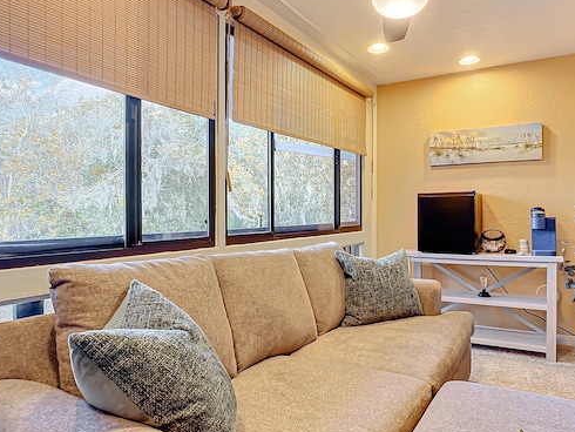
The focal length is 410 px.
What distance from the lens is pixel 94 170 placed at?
74.4 inches

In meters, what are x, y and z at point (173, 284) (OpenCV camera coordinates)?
(-0.43, 0.26, 1.59)

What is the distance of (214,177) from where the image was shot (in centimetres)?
243

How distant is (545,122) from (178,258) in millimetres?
3305

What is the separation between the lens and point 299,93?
3.04 metres

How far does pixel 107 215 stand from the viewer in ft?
6.37

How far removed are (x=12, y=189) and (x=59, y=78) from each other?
1.60ft

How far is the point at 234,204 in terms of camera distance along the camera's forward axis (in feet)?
8.66

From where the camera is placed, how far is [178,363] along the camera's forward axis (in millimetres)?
1012

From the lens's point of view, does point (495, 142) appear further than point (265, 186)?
Yes

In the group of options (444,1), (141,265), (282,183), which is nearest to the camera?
(141,265)

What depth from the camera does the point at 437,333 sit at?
2.10 metres

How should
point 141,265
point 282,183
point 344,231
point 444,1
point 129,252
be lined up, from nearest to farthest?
point 141,265 < point 129,252 < point 444,1 < point 282,183 < point 344,231

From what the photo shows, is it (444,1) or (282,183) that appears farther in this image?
(282,183)

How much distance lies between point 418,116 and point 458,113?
0.39m

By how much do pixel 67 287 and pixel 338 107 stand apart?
276 cm

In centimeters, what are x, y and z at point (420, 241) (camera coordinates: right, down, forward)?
(121, 23, 362)

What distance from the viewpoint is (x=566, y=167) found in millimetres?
3318

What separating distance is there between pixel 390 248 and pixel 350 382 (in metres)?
2.82

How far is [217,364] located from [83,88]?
135cm

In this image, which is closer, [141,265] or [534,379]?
[141,265]

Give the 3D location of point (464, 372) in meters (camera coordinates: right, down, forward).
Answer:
(1.00, 0.88, 2.25)

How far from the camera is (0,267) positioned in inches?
60.9
